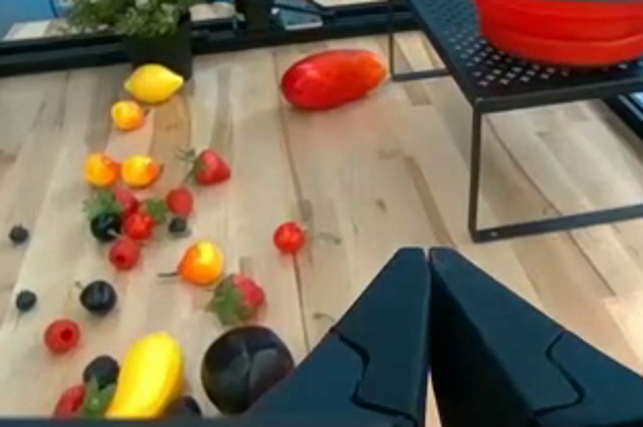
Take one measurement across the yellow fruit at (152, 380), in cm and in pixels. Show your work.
True size ≈ 3.9 cm
Edge pixels: (120, 369), (178, 389)
Apparent size = √((178 − 120)² + (389 − 369)²) = 61 px
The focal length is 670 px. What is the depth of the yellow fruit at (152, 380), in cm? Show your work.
Depth = focal length × true size / apparent size = 670 × 3.9 / 61 = 42.8 cm
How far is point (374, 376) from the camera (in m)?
0.064
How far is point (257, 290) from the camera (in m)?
0.489
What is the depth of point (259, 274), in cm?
52.6
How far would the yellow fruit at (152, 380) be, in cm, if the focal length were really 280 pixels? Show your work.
Depth = focal length × true size / apparent size = 280 × 3.9 / 61 = 17.9 cm
